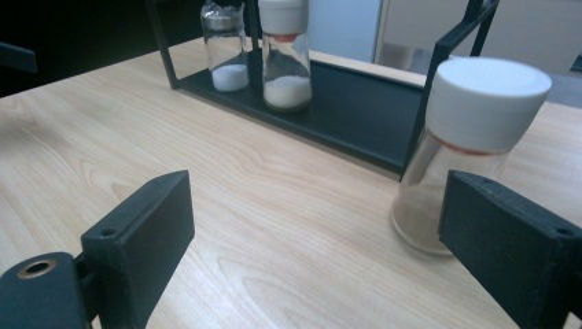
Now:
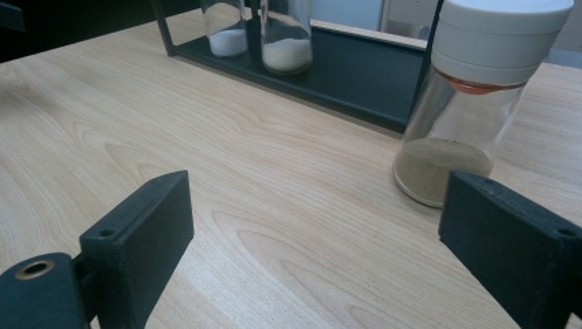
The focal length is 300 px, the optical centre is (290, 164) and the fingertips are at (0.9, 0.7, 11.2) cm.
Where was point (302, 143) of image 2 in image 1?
[303, 184]
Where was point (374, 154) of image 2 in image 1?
[372, 196]
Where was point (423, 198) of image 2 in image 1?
[420, 245]
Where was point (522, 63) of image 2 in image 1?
[506, 135]
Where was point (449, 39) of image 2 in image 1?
[441, 108]
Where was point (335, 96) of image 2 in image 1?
[335, 135]
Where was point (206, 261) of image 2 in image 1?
[213, 311]
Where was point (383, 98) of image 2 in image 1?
[381, 138]
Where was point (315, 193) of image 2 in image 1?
[316, 239]
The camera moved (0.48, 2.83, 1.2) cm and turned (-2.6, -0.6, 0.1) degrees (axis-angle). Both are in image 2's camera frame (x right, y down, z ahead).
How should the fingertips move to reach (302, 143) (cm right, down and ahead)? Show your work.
In image 1: (303, 184)
Lens distortion: small
With the camera's turn undone = (303, 184) rotated by (2.6, 0.6, -0.1) degrees = (306, 170)
Shift in y = 170 − 143 = 27 px
Pixels from centre = 170 − 164 = 6 px
Depth = (focal length × move down − pixels from centre × move ahead) / shift = (300 × 2.83 − 6 × 1.2) / 27 = (849 − 7.2) / 27 = 841.8 / 27 = 31.2 cm
Right of the camera = (x − centre x) × depth / focal length = (302 − 290) × 31.2 / 300 = 1.2 cm
Down from the camera = (y − centre y) × depth / focal length = (143 − 164) × 31.2 / 300 = -2.2 cm
Offset = (right, down, depth) − fingertips = (1.2, -2.2, 31.2) − (0.9, 0.7, 11.2) = (0.3, -2.9, 20.0) cm
Between the fingers? no
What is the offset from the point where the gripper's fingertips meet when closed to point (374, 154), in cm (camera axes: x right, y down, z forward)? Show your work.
In image 1: (372, 196)
Lens distortion: small
With the camera's turn undone = (372, 196) rotated by (2.6, 0.6, -0.1) degrees = (375, 182)
Shift in y = 182 − 154 = 28 px
Pixels from centre = 182 − 164 = 18 px
Depth = (focal length × move down − pixels from centre × move ahead) / shift = (300 × 2.83 − 18 × 1.2) / 28 = (849 − 21.6) / 28 = 827.4 / 28 = 29.6 cm
Right of the camera = (x − centre x) × depth / focal length = (374 − 290) × 29.6 / 300 = 8.3 cm
Down from the camera = (y − centre y) × depth / focal length = (154 − 164) × 29.6 / 300 = -1.0 cm
Offset = (right, down, depth) − fingertips = (8.3, -1.0, 29.6) − (0.9, 0.7, 11.2) = (7.4, -1.7, 18.4) cm
Between the fingers? no
